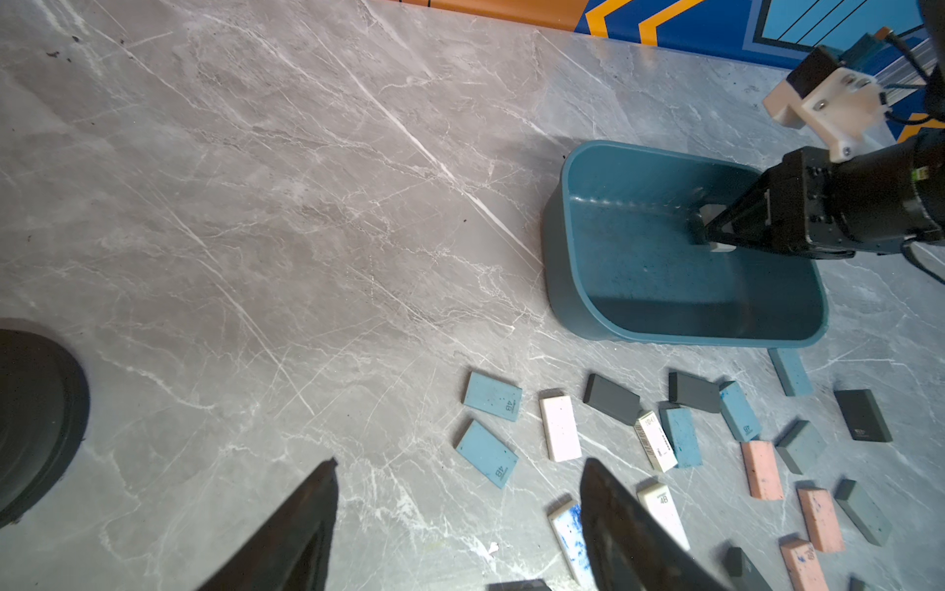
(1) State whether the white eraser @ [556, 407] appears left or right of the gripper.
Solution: Measured against the claw, the white eraser @ [556, 407] lies right.
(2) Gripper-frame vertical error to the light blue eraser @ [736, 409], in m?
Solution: In the gripper frame, the vertical correction needed to align with the light blue eraser @ [736, 409] is 0.138 meters down.
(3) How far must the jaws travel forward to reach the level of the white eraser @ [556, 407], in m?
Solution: Along the tool axis, the white eraser @ [556, 407] sits beyond the tool tip by 0.136 meters.
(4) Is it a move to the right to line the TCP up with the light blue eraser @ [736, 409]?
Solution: yep
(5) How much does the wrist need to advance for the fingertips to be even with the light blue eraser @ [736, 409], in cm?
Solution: The axial distance from the jaws to the light blue eraser @ [736, 409] is 16.0 centimeters.
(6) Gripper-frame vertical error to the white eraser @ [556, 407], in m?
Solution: The gripper's vertical error to the white eraser @ [556, 407], expressed in its own frame, is 0.111 meters down.
